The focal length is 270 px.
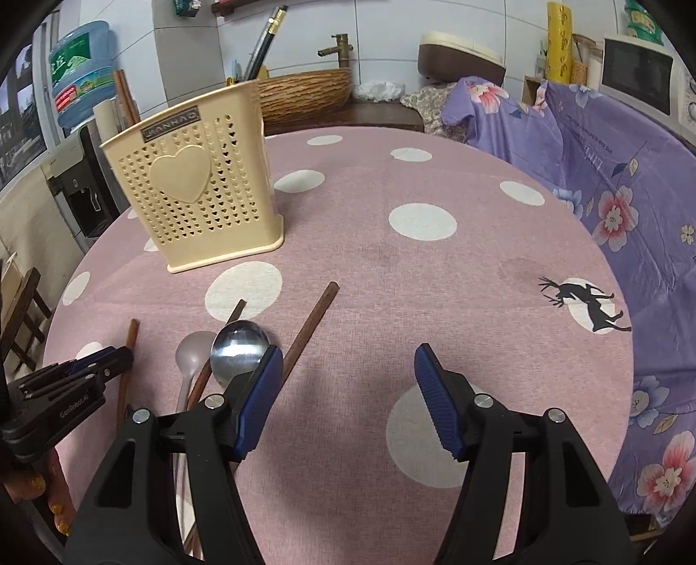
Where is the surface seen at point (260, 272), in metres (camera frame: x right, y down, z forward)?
(-0.078, -0.007, 0.227)

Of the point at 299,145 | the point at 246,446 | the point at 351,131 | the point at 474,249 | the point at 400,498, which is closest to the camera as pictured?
the point at 246,446

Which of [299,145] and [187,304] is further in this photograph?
[299,145]

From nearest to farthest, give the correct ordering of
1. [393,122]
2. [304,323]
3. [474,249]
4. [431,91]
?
[304,323] → [474,249] → [393,122] → [431,91]

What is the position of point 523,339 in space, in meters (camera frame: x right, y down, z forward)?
(0.126, 0.042, 0.160)

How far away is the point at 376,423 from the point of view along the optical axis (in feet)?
0.444

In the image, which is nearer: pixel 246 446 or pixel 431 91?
pixel 246 446

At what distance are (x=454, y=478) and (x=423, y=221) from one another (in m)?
0.231

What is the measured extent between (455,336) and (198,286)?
0.727ft

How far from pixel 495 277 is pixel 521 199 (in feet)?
0.582

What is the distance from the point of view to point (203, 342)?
17.8 centimetres

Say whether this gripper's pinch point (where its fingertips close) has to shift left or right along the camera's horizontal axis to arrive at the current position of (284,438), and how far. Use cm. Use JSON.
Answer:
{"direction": "left", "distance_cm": 3.8}

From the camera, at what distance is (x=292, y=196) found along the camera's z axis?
32.0cm

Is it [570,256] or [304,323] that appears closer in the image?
[304,323]

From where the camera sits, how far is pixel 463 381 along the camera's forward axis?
3.38 inches

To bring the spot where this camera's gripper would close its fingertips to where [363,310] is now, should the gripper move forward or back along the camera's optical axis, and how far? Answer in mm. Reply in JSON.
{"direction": "forward", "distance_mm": 62}

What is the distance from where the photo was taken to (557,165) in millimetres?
538

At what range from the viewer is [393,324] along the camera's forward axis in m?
0.181

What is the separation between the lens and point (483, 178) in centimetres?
33.5

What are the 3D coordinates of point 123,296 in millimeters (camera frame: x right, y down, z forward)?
(-251, 18, 219)

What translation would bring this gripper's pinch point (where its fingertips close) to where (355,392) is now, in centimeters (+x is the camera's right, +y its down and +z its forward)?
(0.3, 3.0, 2.0)

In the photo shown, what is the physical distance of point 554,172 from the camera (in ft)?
1.806

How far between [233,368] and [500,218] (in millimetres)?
295

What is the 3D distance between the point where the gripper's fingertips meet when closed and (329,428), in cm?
4.9

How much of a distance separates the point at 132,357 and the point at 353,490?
0.637ft

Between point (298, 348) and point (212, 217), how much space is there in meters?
0.137

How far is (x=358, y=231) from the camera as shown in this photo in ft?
0.846
